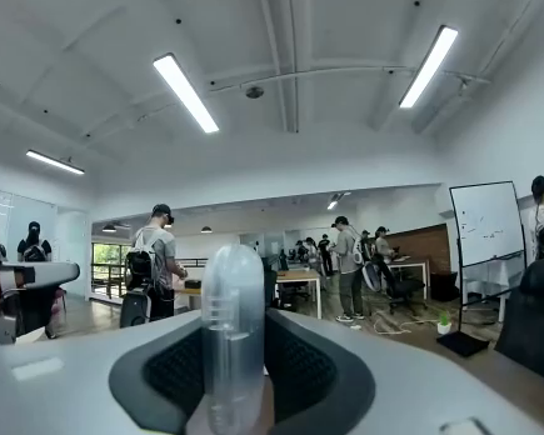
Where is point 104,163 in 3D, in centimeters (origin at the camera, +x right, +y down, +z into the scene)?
(-430.9, -147.2, 368.8)

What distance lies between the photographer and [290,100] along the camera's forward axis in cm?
273.2

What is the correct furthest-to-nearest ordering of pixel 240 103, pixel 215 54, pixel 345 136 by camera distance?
1. pixel 345 136
2. pixel 240 103
3. pixel 215 54

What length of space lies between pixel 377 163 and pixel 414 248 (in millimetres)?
2745

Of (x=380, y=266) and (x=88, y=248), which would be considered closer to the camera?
(x=380, y=266)

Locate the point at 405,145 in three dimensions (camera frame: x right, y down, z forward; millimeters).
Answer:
(2553, -1348, 3132)

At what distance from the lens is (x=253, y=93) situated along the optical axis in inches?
68.62

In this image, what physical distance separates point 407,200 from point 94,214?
8.335m

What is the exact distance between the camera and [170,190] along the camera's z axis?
11.610ft

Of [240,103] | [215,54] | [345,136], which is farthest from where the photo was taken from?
[345,136]

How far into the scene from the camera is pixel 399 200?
4809 mm

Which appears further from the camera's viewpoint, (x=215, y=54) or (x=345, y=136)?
(x=345, y=136)

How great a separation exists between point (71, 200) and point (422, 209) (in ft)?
28.797

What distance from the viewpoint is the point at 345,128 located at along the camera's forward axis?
3314mm

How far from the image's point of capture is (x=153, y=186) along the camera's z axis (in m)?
3.612

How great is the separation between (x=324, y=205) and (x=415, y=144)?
9.414 ft

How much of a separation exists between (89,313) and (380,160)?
20.772 ft

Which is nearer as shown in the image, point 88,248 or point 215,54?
point 215,54

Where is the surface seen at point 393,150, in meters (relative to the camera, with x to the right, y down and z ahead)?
(2.259, -1.226, 3.145)

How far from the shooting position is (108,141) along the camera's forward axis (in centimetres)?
306.6

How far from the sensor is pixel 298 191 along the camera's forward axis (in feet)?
10.607

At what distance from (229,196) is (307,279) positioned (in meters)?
1.976

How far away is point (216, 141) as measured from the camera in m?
3.574
